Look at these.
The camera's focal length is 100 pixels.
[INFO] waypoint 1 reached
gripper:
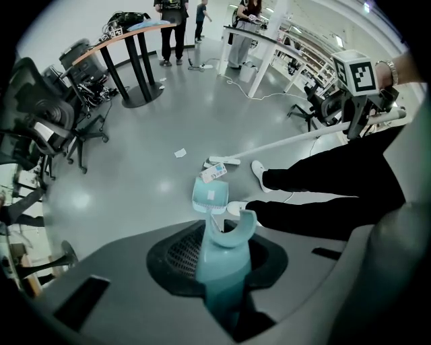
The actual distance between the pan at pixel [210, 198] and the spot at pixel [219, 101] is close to 106 cm.
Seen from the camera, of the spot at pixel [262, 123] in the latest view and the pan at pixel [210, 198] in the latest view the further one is the spot at pixel [262, 123] in the latest view.
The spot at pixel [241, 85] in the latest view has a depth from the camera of 126 cm.
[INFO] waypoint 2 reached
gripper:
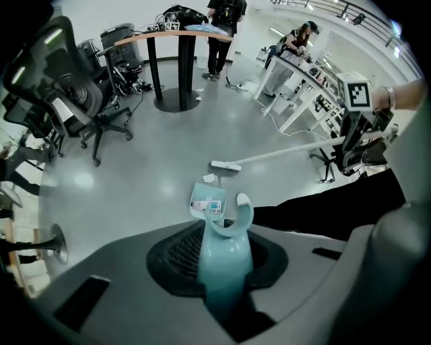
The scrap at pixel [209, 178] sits 79 cm from the camera.
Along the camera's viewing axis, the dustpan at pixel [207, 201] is 71 cm out.
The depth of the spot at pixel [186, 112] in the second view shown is 101 cm.
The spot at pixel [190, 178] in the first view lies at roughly 75 cm from the camera.
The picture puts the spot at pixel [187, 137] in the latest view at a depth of 89 cm.
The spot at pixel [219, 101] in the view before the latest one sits 105 cm from the camera.
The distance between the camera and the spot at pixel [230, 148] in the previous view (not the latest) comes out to 88 cm.
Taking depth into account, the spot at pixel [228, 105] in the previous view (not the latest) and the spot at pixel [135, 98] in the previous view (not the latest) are 119 cm apart.
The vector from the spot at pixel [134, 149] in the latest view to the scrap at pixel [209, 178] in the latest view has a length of 72 cm.
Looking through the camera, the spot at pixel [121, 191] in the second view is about 61 cm away.
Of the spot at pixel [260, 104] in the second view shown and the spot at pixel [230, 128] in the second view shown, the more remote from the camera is the spot at pixel [260, 104] in the second view shown.
